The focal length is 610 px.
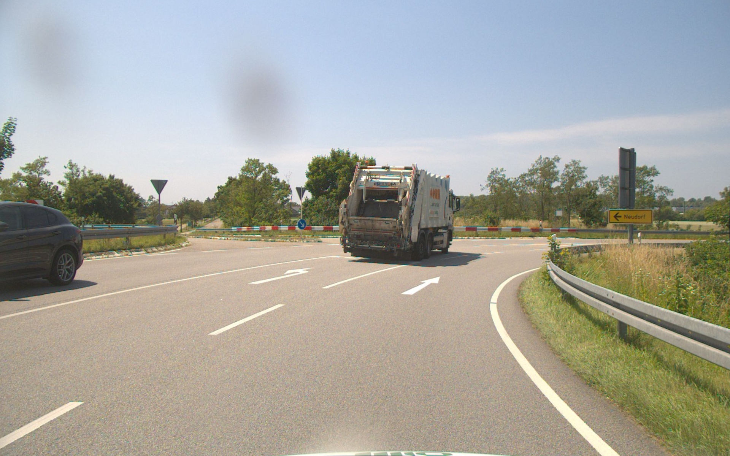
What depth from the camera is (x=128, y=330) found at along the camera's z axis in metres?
8.33

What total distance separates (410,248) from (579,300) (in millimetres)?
12142

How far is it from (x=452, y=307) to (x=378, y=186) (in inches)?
489

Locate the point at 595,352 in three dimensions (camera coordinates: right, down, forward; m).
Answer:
(2.43, 1.32, 6.63)

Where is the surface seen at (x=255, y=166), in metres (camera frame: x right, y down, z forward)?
(-14.15, -6.75, 75.42)

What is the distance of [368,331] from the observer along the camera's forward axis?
873 cm

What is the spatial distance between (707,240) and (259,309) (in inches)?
622

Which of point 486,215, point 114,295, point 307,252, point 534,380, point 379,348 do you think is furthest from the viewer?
point 486,215

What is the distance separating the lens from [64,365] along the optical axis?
20.8 feet

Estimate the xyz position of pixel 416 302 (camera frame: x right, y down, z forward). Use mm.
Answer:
(897, 1460, 11973)

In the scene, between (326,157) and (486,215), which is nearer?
(486,215)

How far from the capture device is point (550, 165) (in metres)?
61.1

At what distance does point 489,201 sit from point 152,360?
6020 centimetres

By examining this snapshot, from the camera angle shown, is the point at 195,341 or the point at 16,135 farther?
the point at 16,135

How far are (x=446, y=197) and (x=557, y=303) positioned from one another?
18.1 metres

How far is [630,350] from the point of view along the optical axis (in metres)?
6.28

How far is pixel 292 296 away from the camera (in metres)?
12.1

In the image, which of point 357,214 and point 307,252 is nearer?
point 357,214

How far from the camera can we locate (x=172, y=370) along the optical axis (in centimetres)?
622

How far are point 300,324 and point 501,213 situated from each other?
54.2m

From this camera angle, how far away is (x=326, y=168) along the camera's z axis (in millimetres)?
66578

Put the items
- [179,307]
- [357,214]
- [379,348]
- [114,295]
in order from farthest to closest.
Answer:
[357,214]
[114,295]
[179,307]
[379,348]

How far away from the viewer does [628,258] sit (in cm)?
1706
